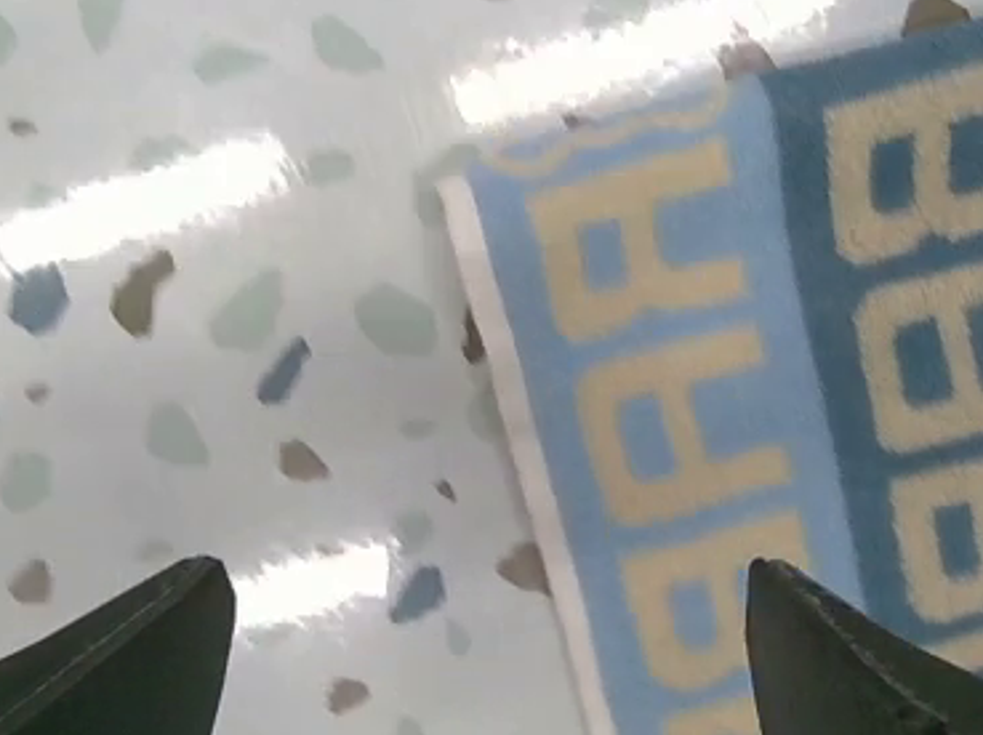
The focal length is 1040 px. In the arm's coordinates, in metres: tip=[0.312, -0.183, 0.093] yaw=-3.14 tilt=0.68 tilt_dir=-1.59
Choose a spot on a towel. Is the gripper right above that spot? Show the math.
Towel: pixel (979, 320)
Spot straight below the gripper: (493, 459)
Offset right in the picture ~ 0.104 m
Offset up in the picture ~ 0.032 m
Picture right, in the arm's axes = (cos(yaw), sin(yaw)) = (cos(-3.14), sin(-3.14)) = (-1.000, -0.002)
Picture up, in the arm's axes = (-sin(yaw), cos(yaw)) = (0.002, -1.000)
Move = offset right * picture right + offset up * picture up = 0.104 * (-1.000, -0.002) + 0.032 * (0.002, -1.000) = (-0.104, -0.032) m
New position = tip + move = (0.312, -0.183) + (-0.104, -0.032) = (0.208, -0.215) m
Distance to move = sqrt((-0.104)**2 + (-0.032)**2) = 0.109 m
Lined up (within 0.02 m)? 0.109 >= 0.02, so no
